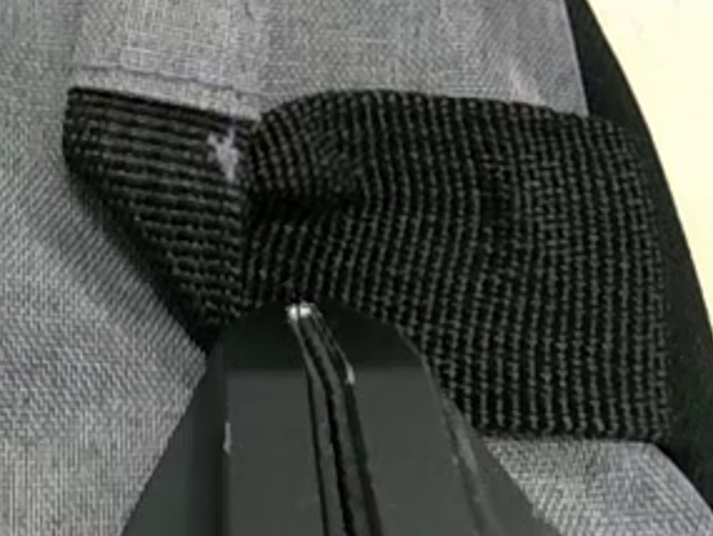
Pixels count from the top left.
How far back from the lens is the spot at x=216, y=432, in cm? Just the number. 7.2
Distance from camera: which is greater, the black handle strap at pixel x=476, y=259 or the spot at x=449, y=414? black handle strap at pixel x=476, y=259
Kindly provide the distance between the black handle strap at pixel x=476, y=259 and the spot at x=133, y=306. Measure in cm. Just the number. 3.7
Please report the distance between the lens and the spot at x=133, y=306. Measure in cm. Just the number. 9.7
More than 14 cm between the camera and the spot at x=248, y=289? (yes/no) no
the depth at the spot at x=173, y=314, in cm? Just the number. 9.8
